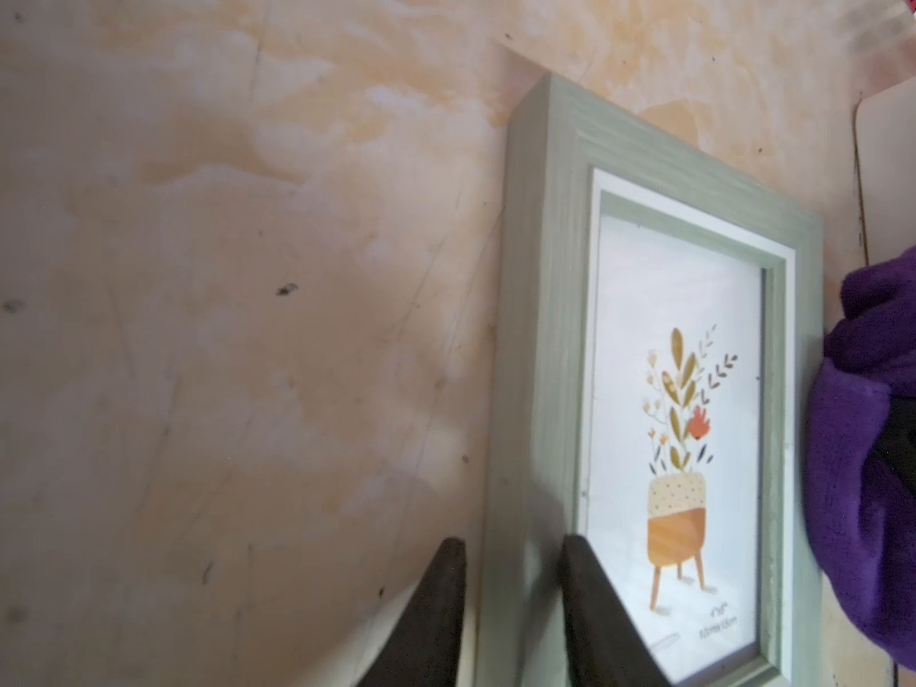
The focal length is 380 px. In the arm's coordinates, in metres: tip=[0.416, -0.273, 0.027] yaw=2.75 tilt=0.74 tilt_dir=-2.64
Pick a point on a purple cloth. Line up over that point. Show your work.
Purple cloth: pixel (906, 505)
Where the gripper would land: (506, 556)
Error right in the image ≈ 0.153 m
Error up in the image ≈ -0.004 m
Image right, in the arm's axes = (cos(yaw), sin(yaw)) = (cos(2.75), sin(2.75)) = (-0.924, 0.382)
Image up, in the arm's axes = (-sin(yaw), cos(yaw)) = (-0.382, -0.924)
Move = error right * image right + error up * image up = 0.153 * (-0.924, 0.382) + (-0.004) * (-0.382, -0.924) = (-0.140, 0.062) m
New position = tip + move = (0.416, -0.273) + (-0.140, 0.062) = (0.276, -0.211) m
Length of the move = sqrt((-0.140)^2 + 0.062^2) = 0.153 m
Lined up before the move (within 0.02 m)? 0.153 >= 0.02, so no
